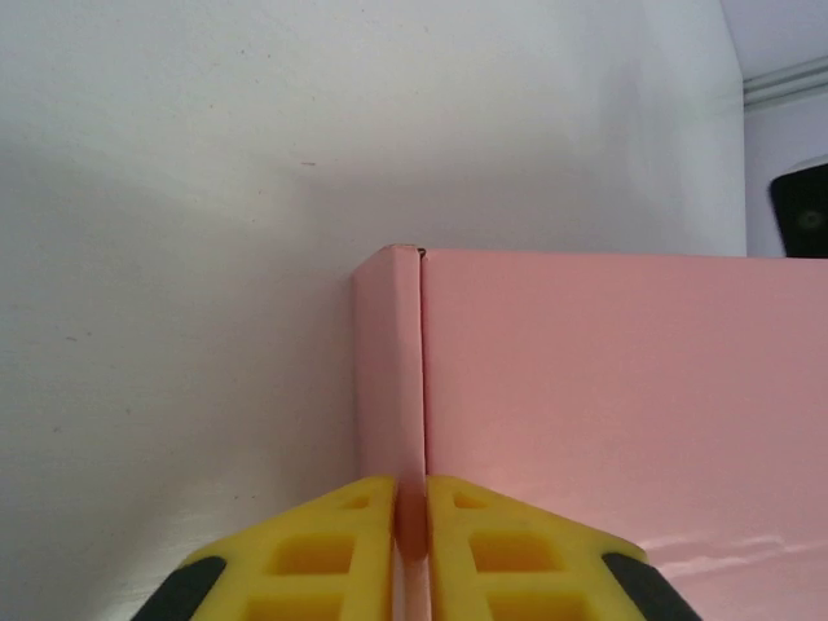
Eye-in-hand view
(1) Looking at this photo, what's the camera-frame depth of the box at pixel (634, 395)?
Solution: Around 0.142 m.
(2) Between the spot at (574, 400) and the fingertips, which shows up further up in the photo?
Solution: The spot at (574, 400).
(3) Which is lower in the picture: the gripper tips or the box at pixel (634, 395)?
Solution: The gripper tips.
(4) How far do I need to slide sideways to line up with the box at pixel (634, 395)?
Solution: Right by 0.060 m.
